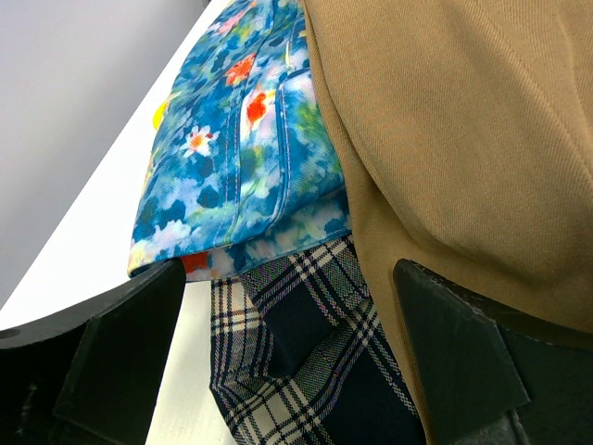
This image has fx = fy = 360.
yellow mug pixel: Not found.
